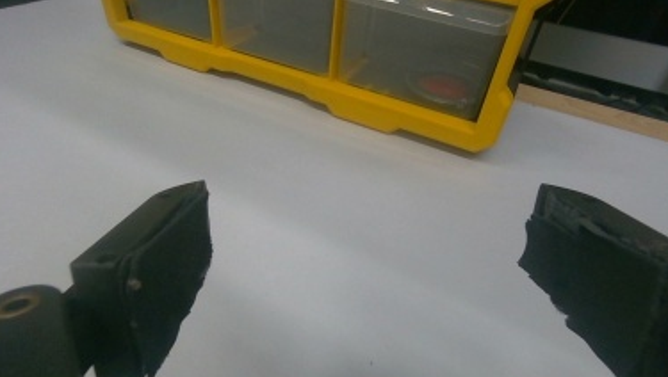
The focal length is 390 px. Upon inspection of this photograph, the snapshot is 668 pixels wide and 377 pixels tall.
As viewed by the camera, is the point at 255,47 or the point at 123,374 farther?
the point at 255,47

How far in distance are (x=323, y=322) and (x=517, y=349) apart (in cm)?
9.1

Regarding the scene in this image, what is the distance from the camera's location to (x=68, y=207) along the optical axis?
0.224 m

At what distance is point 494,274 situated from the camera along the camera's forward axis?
0.214 m

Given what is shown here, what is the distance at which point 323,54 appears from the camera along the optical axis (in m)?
0.312

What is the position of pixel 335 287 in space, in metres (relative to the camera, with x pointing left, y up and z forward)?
(-0.001, -0.051, 0.199)

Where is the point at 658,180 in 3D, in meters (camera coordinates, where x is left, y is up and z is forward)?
(-0.245, 0.006, 0.294)

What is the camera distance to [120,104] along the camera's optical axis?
31.6cm

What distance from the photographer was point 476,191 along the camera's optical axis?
0.880 feet

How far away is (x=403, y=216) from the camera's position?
0.244m

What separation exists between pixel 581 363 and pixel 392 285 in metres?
0.091

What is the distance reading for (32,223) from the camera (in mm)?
212

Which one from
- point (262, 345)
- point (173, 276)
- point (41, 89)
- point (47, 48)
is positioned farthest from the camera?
point (47, 48)

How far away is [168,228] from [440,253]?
0.586 feet

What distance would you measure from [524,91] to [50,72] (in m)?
0.458

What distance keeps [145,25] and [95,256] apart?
398 mm

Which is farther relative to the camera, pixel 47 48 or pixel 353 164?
pixel 47 48

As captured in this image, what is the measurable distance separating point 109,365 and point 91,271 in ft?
0.059

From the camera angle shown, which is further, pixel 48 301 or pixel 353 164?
pixel 353 164

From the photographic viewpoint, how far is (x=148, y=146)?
275mm

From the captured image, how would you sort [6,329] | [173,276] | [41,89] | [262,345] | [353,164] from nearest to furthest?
[6,329], [173,276], [262,345], [353,164], [41,89]

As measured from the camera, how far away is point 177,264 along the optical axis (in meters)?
0.076

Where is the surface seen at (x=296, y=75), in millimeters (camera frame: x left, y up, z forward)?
(32, 96, 327)
